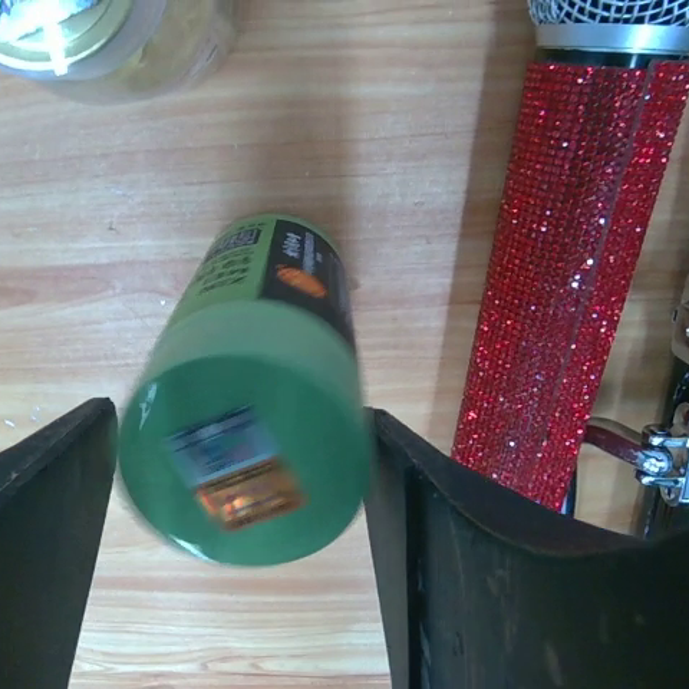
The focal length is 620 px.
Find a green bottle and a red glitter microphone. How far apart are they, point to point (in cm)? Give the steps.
Green bottle: at (246, 445), depth: about 11.2 cm
Red glitter microphone: at (613, 68), depth: about 14.3 cm
Difference across the image: about 11.9 cm
Depth difference = 14.3 - 11.2 = 3.1 cm
Total distance = sqrt(difference across the image^2 + depth difference^2) = sqrt(11.9^2 + 3.1^2) = 12.3 cm
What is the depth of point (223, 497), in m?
0.12
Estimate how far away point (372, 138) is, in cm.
19.1
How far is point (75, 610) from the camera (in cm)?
12.0
